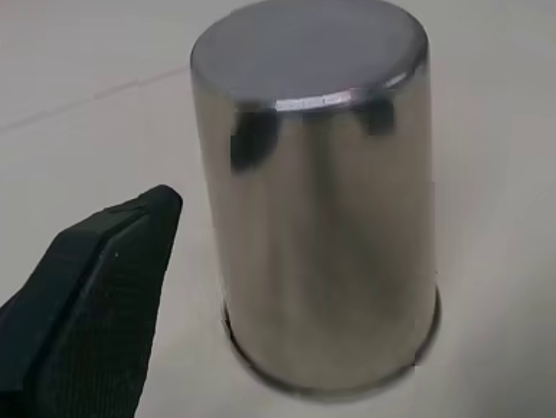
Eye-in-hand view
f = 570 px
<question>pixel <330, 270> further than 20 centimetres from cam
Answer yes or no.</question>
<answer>no</answer>
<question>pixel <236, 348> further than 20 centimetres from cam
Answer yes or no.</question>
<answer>no</answer>
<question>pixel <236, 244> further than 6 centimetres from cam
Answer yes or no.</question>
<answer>yes</answer>
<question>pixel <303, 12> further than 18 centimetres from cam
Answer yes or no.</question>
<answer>no</answer>
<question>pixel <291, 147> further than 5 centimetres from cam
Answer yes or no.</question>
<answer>yes</answer>
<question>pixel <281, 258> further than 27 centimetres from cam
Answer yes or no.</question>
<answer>no</answer>
